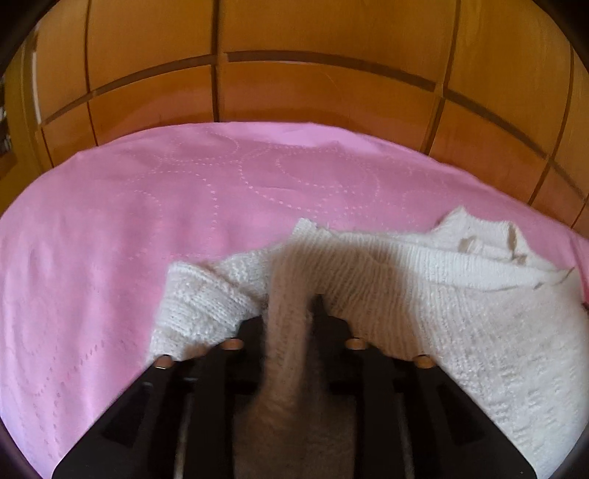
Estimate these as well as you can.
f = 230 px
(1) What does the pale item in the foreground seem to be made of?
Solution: It seems to be made of soft, textured fabric.
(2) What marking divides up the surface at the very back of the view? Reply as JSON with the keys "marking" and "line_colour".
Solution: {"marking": "lines that split it into panels", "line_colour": "dark brown"}
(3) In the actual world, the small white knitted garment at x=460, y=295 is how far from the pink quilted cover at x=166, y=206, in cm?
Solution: 23.4 cm.
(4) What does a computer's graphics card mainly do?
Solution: It processes and produces the images shown on the screen.
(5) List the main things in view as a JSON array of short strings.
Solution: ["crumpled off-white cloth item", "pink surface", "orange-brown panelled backdrop", "blurry black gripper fingers"]
